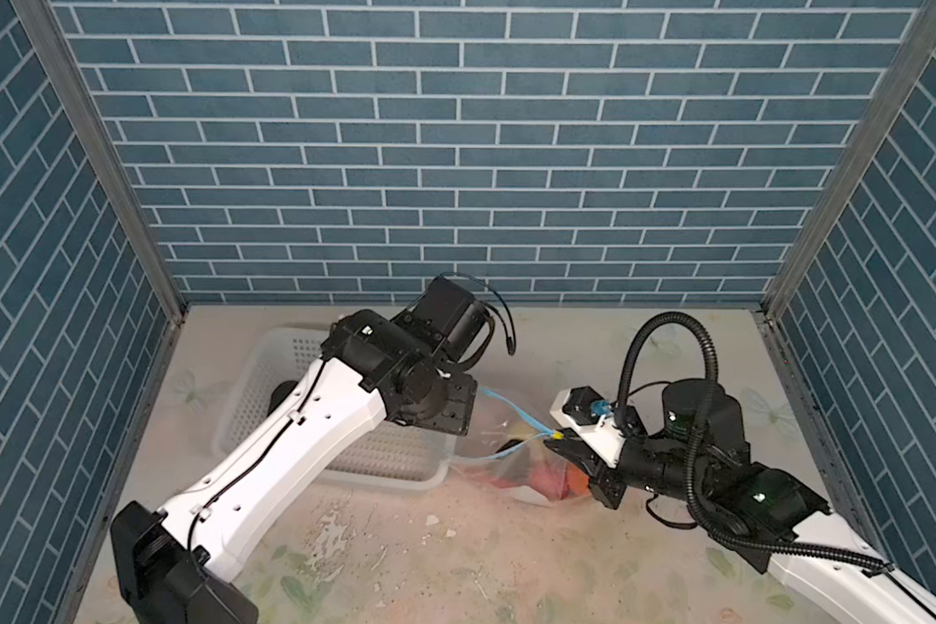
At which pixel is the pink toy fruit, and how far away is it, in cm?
(552, 476), 79.1 cm
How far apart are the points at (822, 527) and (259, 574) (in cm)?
71.3
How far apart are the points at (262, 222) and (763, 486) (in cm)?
90.4
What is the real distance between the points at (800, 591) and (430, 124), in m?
0.792
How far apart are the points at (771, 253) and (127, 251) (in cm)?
117.6
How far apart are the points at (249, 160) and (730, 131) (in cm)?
77.0
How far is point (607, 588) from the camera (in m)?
0.888
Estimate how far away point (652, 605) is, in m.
0.874
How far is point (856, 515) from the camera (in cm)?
102.0
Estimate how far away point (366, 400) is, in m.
0.497
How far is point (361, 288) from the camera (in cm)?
124.3
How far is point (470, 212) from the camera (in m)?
1.111
